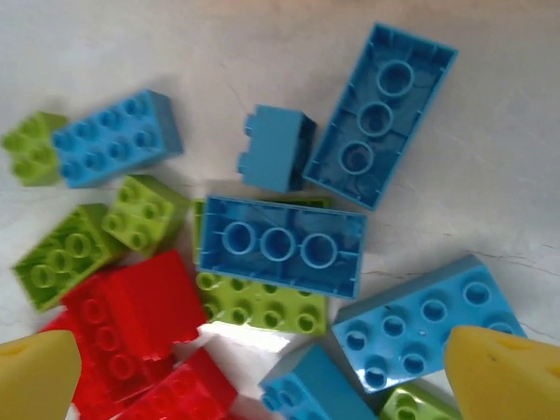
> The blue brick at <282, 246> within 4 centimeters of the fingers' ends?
no
